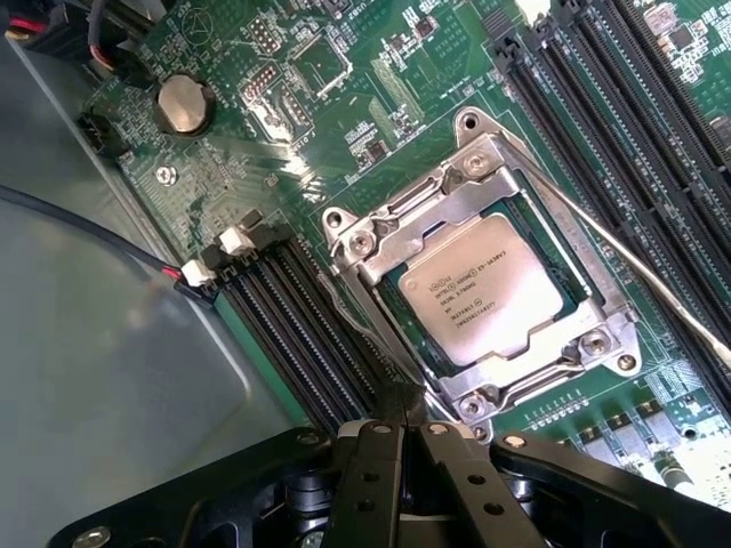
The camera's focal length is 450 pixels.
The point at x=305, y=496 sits 98 mm from the camera.
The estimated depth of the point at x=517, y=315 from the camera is 144 mm.
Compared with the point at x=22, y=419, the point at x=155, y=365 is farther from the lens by 43 mm.
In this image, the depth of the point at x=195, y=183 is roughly 170 mm.
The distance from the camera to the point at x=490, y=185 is 138 mm.
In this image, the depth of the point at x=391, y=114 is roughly 149 mm.
